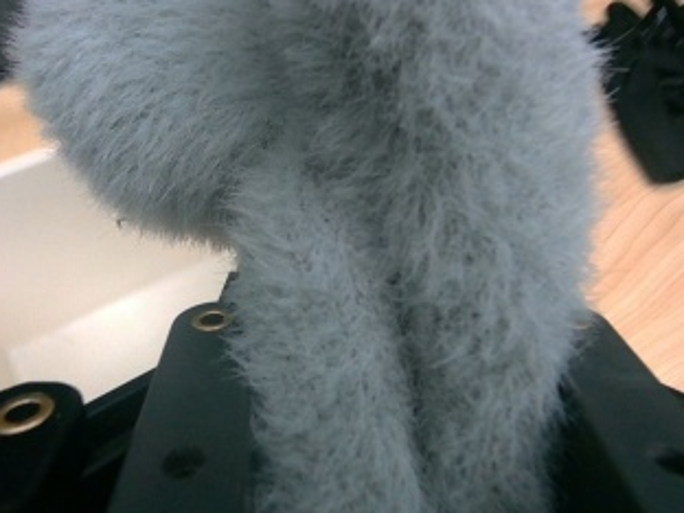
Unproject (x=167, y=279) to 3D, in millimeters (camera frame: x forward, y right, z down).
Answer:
(321, -119, 16)

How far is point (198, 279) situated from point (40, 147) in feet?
0.539

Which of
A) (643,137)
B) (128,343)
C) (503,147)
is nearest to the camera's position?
(503,147)

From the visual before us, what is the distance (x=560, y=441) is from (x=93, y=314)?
309 millimetres

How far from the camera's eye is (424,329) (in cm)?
6.2

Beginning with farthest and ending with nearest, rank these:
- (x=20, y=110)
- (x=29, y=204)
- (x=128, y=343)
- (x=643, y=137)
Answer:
(x=643, y=137), (x=20, y=110), (x=128, y=343), (x=29, y=204)

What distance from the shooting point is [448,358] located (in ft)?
0.201

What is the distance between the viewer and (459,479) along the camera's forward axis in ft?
0.202

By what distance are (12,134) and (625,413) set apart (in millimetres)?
426

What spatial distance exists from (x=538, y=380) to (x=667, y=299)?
375mm

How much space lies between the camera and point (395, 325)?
0.064m

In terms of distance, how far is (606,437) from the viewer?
2.17 inches

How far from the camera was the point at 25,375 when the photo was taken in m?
0.284

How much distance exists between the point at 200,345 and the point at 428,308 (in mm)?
35

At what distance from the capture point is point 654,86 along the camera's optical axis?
0.438 m

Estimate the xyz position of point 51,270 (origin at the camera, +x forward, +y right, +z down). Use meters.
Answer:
(0.265, -0.165, 0.008)

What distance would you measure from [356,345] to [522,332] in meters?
0.021

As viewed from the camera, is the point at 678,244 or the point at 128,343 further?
the point at 678,244

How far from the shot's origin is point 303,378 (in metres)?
0.061

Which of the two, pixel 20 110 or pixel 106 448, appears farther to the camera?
pixel 20 110

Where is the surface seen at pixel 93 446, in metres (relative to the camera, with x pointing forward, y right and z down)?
(0.066, -0.035, 0.027)

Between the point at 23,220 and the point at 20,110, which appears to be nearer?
the point at 23,220

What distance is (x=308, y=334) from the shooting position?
63 mm
